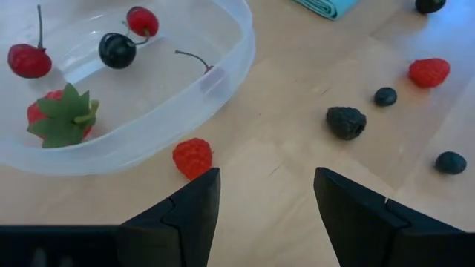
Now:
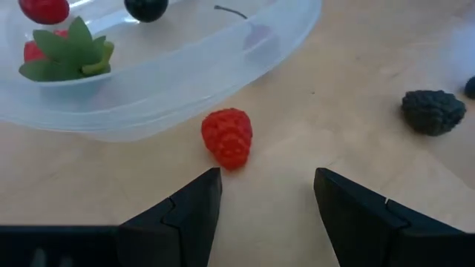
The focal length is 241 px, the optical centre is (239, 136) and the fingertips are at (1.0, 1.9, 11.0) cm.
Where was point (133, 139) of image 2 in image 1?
[119, 170]
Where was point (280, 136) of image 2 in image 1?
[235, 153]
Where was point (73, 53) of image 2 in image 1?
[67, 110]
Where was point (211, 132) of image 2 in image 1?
[180, 158]
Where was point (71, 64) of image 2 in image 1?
[65, 118]
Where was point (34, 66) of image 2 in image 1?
[38, 125]
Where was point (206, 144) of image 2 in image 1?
[178, 167]
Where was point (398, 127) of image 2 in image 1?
[324, 135]
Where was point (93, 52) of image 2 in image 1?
[82, 106]
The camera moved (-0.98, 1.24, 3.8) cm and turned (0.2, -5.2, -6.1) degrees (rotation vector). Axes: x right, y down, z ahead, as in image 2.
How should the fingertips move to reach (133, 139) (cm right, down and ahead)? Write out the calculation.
Match in image 1: (119, 170)
Lens distortion: small
With the camera's turn undone = (119, 170) rotated by (-0.2, 5.2, 6.1) degrees = (142, 158)
Disparity in y = 158 − 139 = 19 px
Pixels from centre = 158 − 136 = 22 px
Depth = (focal length × move down − pixels from centre × move ahead) / disparity = (241 × 1.24 − 22 × 3.8) / 19 = (298.84 − 83.6) / 19 = 215.24 / 19 = 11.3 cm
Right of the camera = (x − centre x) × depth / focal length = (133 − 239) × 11.3 / 241 = -5.0 cm
Down from the camera = (y − centre y) × depth / focal length = (139 − 136) × 11.3 / 241 = 0.1 cm
Offset = (right, down, depth) − fingertips = (-5.0, 0.1, 11.3) − (1.0, 1.9, 11.0) = (-6.0, -1.8, 0.3) cm
Would closing now pinch that exact spot? no
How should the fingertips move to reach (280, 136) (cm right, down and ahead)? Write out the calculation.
Match in image 1: (235, 153)
Lens distortion: small
With the camera's turn undone = (235, 153) rotated by (-0.2, 5.2, 6.1) degrees = (255, 155)
Disparity in x = 255 − 280 = -25 px
Pixels from centre = 255 − 239 = 16 px
Depth = (focal length × move right − pixels from centre × move ahead) / disparity = (241 × (-0.98) − 16 × 3.8) / (-25) = (-236.18 − 60.8) / (-25) = -296.98 / (-25) = 11.9 cm
Right of the camera = (x − centre x) × depth / focal length = (280 − 239) × 11.9 / 241 = 2.0 cm
Down from the camera = (y − centre y) × depth / focal length = (136 − 136) × 11.9 / 241 = 0.0 cm
Offset = (right, down, depth) − fingertips = (2.0, 0.0, 11.9) − (1.0, 1.9, 11.0) = (1.0, -1.9, 0.9) cm
Would closing now pinch that exact spot? no
